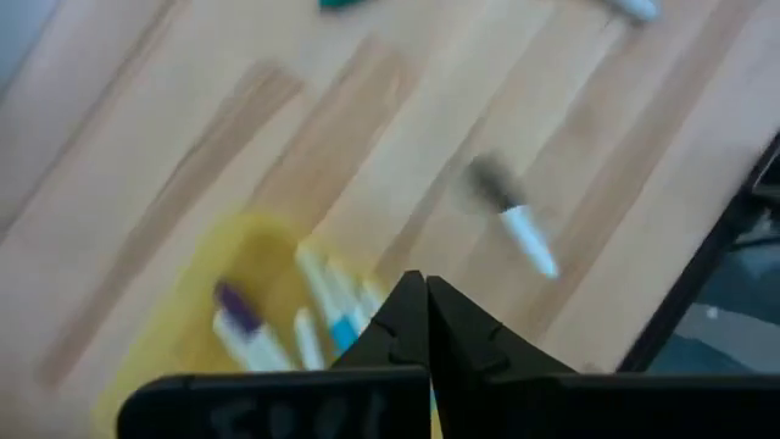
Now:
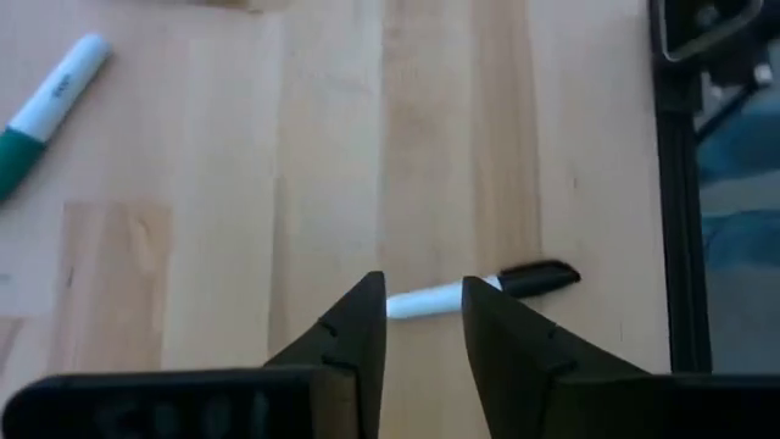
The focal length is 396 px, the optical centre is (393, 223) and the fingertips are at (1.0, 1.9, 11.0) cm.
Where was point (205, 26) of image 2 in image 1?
out of view
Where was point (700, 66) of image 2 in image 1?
[767, 203]
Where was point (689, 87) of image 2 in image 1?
[752, 211]
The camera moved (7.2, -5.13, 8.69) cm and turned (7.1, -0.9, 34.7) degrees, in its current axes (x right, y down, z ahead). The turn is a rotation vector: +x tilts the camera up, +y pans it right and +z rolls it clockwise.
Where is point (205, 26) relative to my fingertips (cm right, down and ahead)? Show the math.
Same point in image 1: out of view, so can't triangulate
Estimated depth ≈ 17.9 cm
Right of the camera = (x - centre x) * depth / focal length = (205 - 393) * 17.9 / 396 = -8.5 cm
Down from the camera = (y - centre y) * depth / focal length = (26 - 223) * 17.9 / 396 = -8.9 cm
From the fingertips = (right, down, depth) - fingertips = (-8.5, -8.9, 17.9) - (1.0, 1.9, 11.0) = (-9.5, -10.8, 6.9) cm
Between the fingers? no
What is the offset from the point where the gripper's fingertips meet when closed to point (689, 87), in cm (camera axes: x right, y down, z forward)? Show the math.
Same point in image 1: (752, 211)
Lens distortion: small
Corrected for the turn = (752, 211) rotated by (-7.1, 0.9, -34.7) degrees = (697, 56)
Parallax in y = 56 - 87 = -31 px
Pixels from centre = 56 - 223 = -167 px
Depth = (focal length * move down - pixels from centre * move ahead) / parallax = (396 * (-5.13) - (-167) * 8.69) / (-31) = (-2031.48 - (-1451.23)) / (-31) = -580.25 / (-31) = 18.7 cm
Right of the camera ≈ 14.2 cm
Down from the camera ≈ -6.5 cm
From the fingertips = (right, down, depth) - fingertips = (14.2, -6.5, 18.7) - (1.0, 1.9, 11.0) = (13.2, -8.4, 7.7) cm
Between the fingers? no
